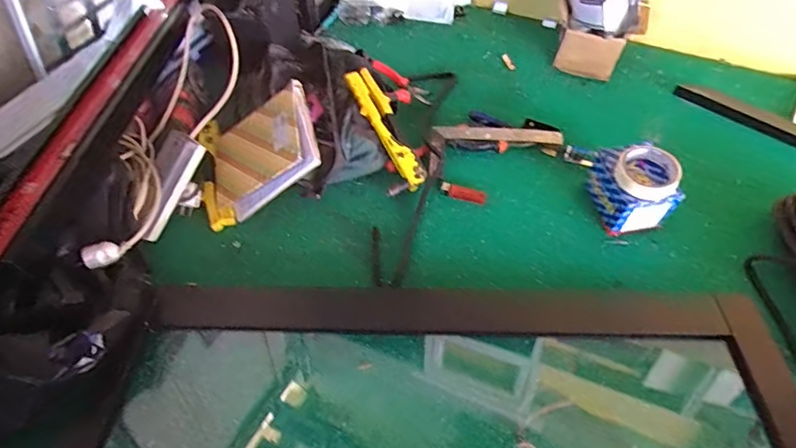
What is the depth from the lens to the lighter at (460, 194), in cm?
86.3
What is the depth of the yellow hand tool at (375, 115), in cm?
87.4
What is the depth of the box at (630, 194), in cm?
80.7
